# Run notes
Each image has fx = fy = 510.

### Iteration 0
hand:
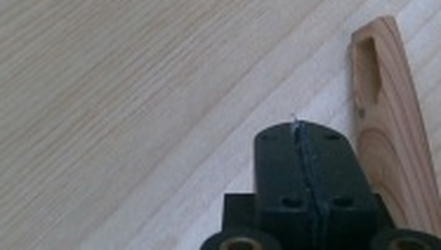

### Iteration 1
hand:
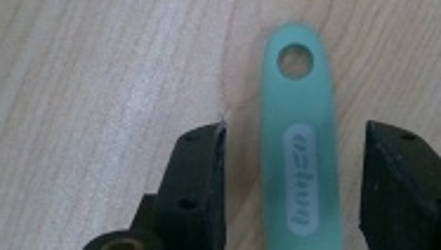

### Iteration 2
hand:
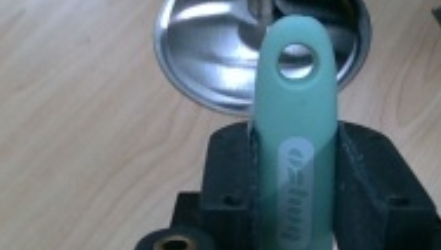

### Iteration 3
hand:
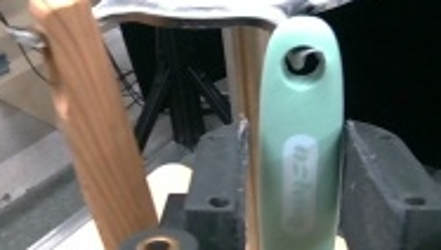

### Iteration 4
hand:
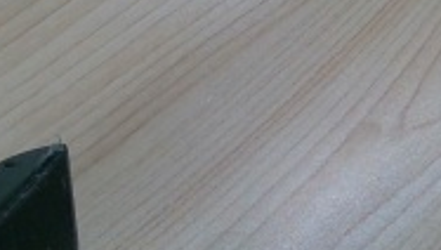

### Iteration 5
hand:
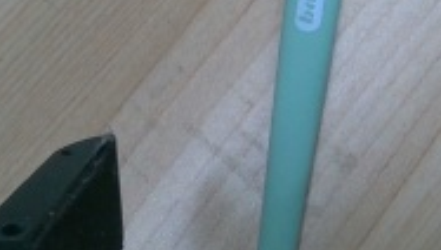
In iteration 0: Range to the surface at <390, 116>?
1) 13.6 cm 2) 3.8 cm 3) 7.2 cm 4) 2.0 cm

1

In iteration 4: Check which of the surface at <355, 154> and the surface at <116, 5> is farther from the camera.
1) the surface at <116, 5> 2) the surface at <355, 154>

1

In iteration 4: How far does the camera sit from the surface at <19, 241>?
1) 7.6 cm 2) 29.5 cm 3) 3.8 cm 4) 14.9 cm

1

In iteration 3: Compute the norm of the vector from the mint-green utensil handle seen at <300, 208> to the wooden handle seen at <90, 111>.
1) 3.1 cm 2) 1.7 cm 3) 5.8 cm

3

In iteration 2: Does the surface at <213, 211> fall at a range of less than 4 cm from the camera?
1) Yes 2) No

2

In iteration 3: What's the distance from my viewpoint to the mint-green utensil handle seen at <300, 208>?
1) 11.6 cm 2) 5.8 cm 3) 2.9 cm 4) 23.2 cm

1

